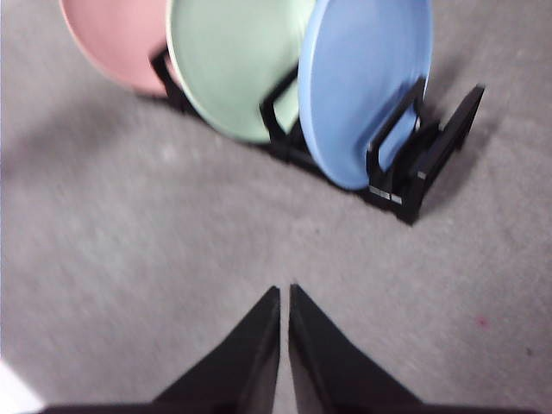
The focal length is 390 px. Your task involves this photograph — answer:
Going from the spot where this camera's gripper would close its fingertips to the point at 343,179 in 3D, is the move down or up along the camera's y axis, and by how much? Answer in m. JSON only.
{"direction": "up", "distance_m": 0.052}

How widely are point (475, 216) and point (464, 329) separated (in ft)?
0.354

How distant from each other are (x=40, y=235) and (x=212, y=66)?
0.256 metres

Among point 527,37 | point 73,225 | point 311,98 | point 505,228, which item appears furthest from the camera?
point 527,37

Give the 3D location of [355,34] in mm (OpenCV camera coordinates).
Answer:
(60, -142, 322)

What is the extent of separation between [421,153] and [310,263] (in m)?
0.153

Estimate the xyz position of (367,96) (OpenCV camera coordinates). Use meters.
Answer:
(0.080, -0.103, 0.366)

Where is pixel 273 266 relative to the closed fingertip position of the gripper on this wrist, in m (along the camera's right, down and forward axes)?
(-0.009, 0.027, 0.238)

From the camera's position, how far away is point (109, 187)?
1.445ft

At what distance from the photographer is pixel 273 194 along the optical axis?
40.7cm

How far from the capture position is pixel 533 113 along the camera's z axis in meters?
0.420

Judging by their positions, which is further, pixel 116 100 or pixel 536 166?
pixel 116 100

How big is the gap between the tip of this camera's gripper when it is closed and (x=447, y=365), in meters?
0.237

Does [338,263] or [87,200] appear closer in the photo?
[338,263]

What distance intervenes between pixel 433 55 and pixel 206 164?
1.028ft

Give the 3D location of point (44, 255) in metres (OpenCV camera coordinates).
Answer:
(-0.245, 0.051, 0.401)

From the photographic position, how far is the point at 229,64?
41.0 cm

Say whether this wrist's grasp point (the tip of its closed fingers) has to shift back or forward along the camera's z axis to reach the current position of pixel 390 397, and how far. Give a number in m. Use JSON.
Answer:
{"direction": "back", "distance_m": 0.056}

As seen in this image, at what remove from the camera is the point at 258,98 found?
425 mm

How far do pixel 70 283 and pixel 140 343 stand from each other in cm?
10.4

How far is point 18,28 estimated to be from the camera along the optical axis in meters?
0.672

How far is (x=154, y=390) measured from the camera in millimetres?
312

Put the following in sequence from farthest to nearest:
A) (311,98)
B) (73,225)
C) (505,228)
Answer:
1. (73,225)
2. (505,228)
3. (311,98)

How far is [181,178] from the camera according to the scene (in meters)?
0.434

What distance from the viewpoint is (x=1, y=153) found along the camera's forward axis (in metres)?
0.498

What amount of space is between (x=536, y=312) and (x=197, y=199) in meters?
0.325

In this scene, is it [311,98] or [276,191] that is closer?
[311,98]
